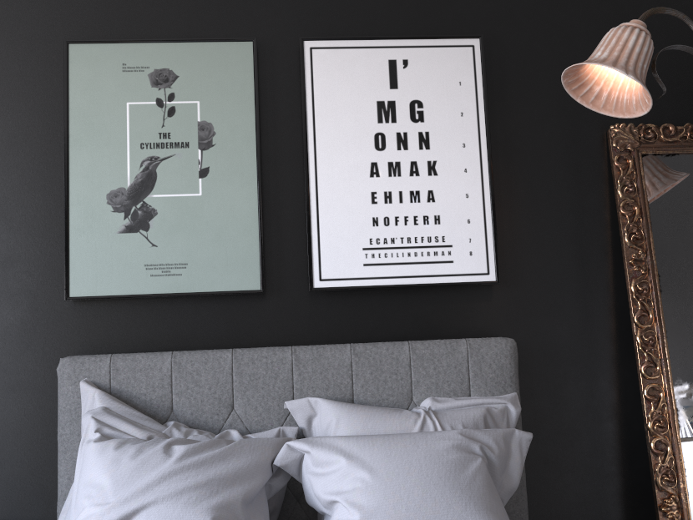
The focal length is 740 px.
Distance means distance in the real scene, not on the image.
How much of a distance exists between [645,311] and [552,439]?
648 mm

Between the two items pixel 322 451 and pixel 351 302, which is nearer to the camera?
pixel 322 451

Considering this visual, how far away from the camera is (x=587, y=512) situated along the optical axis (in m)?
3.03

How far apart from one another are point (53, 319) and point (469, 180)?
1.79 metres

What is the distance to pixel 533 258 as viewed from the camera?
124 inches

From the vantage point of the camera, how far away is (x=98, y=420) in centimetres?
256

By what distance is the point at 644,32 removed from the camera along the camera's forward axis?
2502mm

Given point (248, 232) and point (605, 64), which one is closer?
point (605, 64)

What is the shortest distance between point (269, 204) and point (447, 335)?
0.92 metres

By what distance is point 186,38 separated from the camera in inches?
122

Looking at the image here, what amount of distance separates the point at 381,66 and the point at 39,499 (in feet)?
7.32

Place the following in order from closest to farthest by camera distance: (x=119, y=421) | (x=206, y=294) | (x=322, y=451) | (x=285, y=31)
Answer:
(x=322, y=451) < (x=119, y=421) < (x=206, y=294) < (x=285, y=31)

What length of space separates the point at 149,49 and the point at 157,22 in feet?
0.49

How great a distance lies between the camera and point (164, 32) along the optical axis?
315cm

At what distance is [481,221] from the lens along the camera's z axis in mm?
3097

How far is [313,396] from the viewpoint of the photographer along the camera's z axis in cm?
283

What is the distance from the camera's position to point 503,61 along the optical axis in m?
3.25

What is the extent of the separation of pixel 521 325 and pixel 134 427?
5.24ft

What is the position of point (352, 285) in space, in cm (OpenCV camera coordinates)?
(3, 11, 302)

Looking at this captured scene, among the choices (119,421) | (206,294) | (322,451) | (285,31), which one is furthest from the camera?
(285,31)

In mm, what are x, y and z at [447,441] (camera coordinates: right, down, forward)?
(331, 592, 2415)

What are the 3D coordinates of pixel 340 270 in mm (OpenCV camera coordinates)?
(-26, 41, 3027)
